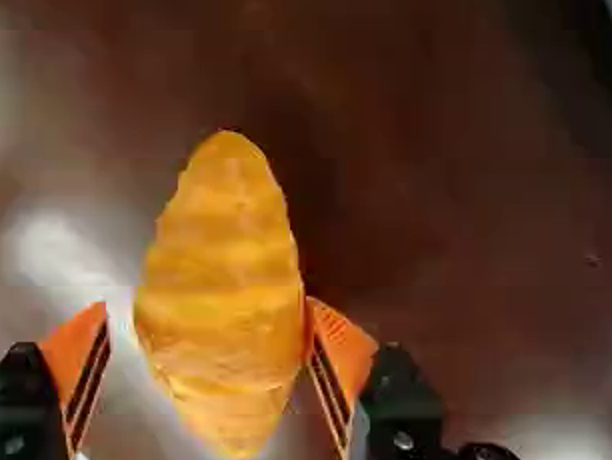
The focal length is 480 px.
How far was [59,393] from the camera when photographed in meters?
0.13

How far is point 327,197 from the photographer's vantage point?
181 millimetres

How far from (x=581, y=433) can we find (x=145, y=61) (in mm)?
218

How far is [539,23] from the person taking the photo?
0.16 metres

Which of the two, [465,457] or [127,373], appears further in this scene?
[127,373]

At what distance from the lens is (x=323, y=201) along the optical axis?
0.597 ft

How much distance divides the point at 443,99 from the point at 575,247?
67 mm

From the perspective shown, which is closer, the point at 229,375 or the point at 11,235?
the point at 229,375

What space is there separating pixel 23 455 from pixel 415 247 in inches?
5.60

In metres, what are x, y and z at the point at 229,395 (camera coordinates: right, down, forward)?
(-0.028, 0.059, 0.167)

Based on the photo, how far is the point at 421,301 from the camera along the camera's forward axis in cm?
19.2

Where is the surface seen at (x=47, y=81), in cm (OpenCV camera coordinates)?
(-10.2, -6.0, 17.5)

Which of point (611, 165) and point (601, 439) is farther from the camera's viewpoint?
point (601, 439)

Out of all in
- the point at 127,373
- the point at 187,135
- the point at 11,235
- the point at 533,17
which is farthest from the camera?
the point at 127,373

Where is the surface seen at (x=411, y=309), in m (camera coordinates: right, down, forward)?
(0.038, 0.030, 0.194)

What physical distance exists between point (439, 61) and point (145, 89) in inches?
3.97

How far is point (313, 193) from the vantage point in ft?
0.59

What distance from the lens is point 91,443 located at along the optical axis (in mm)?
242

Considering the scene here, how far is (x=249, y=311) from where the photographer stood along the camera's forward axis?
0.16 m

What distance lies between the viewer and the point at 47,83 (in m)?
0.17

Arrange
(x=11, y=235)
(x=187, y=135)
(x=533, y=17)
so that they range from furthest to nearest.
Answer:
(x=11, y=235), (x=187, y=135), (x=533, y=17)

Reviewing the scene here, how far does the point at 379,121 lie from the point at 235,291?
75 mm

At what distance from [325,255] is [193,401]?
0.244 feet
